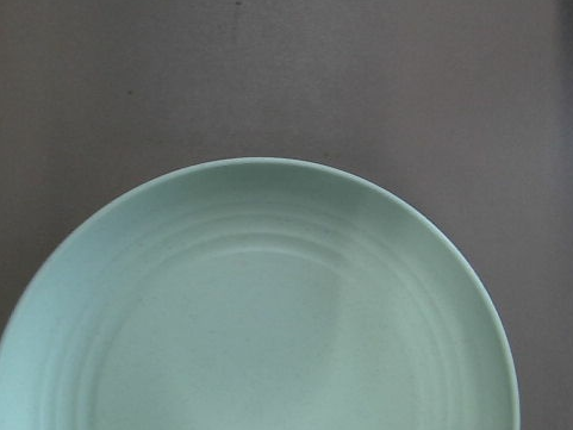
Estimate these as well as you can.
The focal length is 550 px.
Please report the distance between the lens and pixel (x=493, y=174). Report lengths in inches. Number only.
11.3

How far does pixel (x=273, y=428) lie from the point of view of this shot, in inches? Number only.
10.1

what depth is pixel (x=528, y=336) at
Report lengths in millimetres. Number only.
281

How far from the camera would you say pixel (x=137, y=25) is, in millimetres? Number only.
276

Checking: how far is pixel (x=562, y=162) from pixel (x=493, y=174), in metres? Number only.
0.038

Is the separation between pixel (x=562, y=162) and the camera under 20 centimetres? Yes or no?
No.

